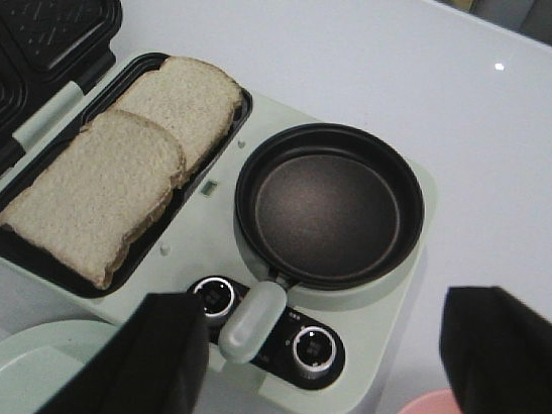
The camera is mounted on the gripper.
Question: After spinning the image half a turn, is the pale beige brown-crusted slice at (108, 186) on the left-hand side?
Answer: no

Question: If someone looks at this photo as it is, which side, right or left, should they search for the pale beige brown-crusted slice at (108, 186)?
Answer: left

